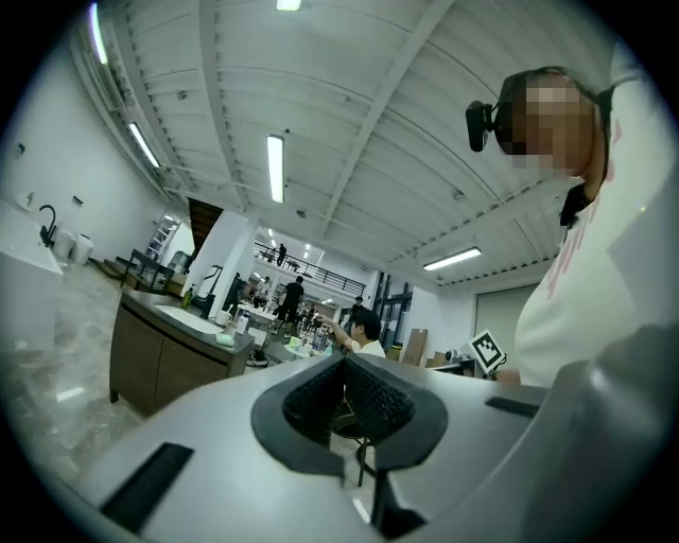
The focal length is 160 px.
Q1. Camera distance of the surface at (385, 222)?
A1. Roughly 263.1 cm.

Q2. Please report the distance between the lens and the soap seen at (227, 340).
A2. Roughly 65.7 cm from the viewpoint.

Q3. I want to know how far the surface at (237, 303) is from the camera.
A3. 346.1 cm or so.

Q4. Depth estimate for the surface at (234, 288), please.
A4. About 345.8 cm from the camera.

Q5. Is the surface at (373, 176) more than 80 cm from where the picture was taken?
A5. yes

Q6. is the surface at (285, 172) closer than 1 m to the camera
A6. no

